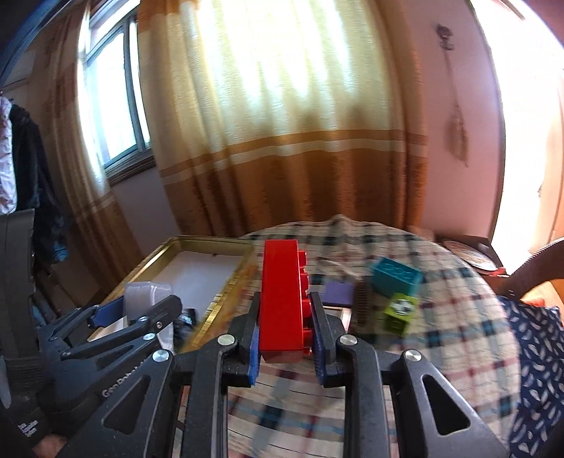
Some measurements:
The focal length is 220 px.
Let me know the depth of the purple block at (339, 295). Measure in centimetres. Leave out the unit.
27.0
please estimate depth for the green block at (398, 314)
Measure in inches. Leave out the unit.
8.2
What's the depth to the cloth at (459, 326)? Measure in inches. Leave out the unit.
7.3
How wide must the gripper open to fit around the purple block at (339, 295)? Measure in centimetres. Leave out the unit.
4.0
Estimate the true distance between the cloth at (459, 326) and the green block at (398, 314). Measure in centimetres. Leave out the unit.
9.2
